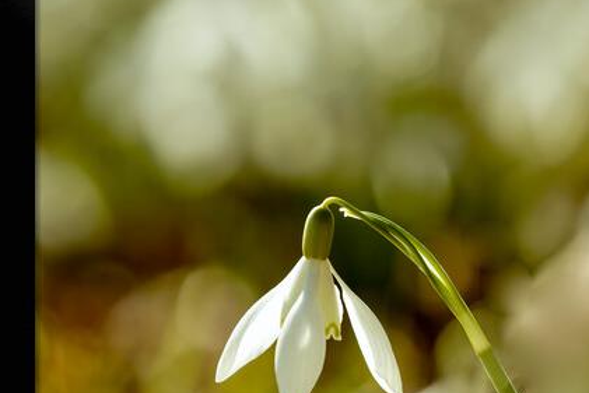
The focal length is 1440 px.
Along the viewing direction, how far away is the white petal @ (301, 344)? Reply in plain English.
The camera depth at the white petal @ (301, 344) is 7.6 in.
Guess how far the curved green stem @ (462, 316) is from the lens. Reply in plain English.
From where the picture was taken, the curved green stem @ (462, 316) is about 7.9 in away.
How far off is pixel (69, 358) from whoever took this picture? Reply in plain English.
In camera coordinates, pixel (69, 358) has a depth of 7.9 in.
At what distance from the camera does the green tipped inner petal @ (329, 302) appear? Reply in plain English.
The green tipped inner petal @ (329, 302) lies at roughly 7.7 in from the camera.
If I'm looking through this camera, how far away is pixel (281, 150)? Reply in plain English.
Relative to the camera, pixel (281, 150) sits at a depth of 7.9 in.
